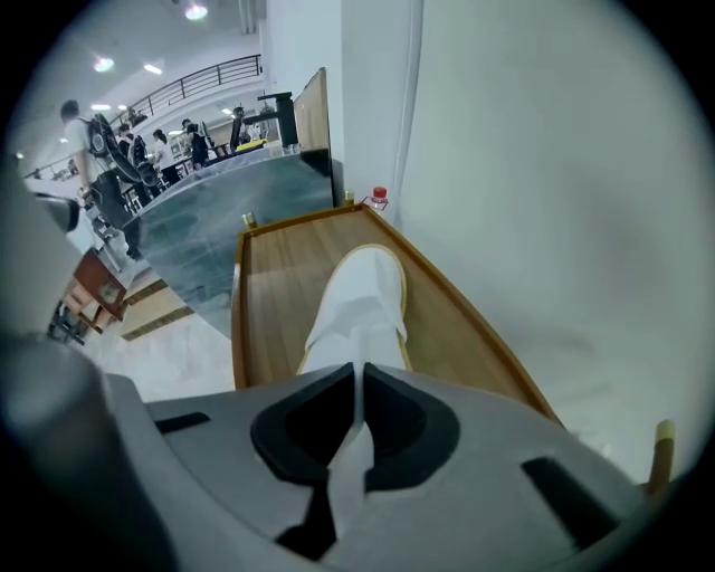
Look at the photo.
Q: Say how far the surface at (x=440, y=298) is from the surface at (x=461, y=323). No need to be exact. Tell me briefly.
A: Just about 5 cm.
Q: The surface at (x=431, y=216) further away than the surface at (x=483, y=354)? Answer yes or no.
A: yes
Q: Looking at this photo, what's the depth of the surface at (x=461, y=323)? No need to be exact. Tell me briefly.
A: It's 21 cm away.
